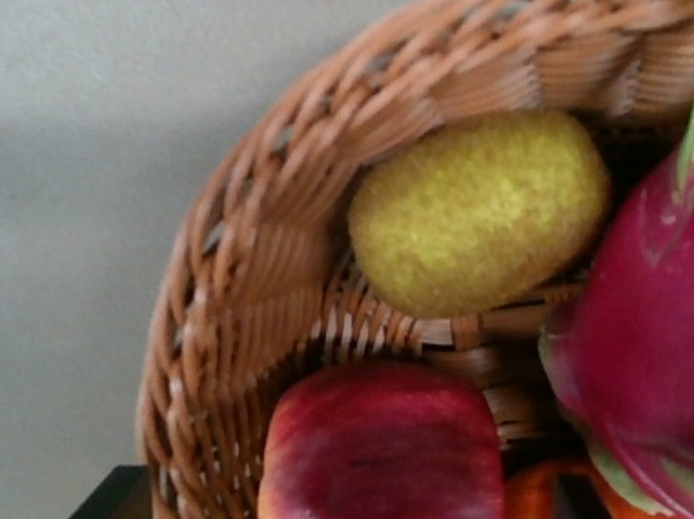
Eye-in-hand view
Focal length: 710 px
Depth comparison of the spot at [636, 386] and the spot at [112, 170]: the farther is the spot at [112, 170].
The depth at the apple at [379, 490] is 17.1 cm.
Comparing the spot at [407, 518] and the spot at [93, 257], the more distant object is the spot at [93, 257].
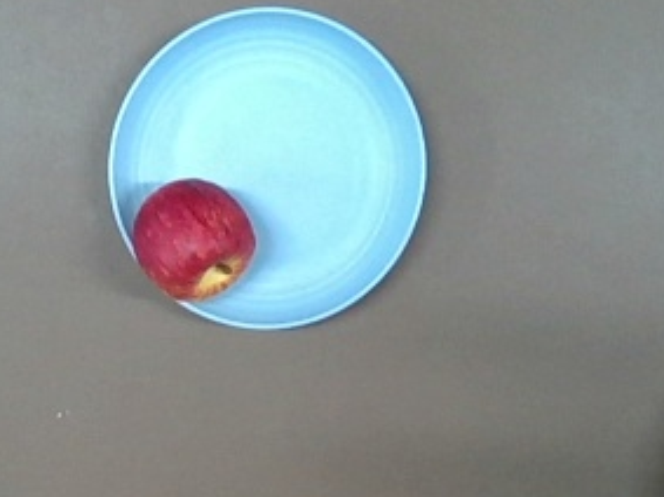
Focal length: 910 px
The depth at the spot at [50, 52] is 59.0 cm.
Comparing the spot at [545, 188] and the apple at [193, 240], the more distant object is the spot at [545, 188].
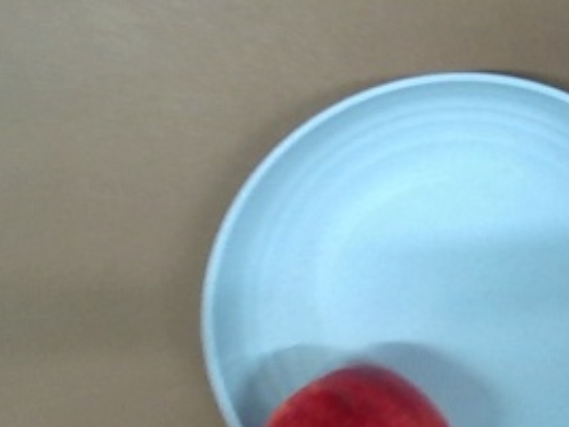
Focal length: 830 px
The depth at the spot at [41, 144] is 35.5 cm.
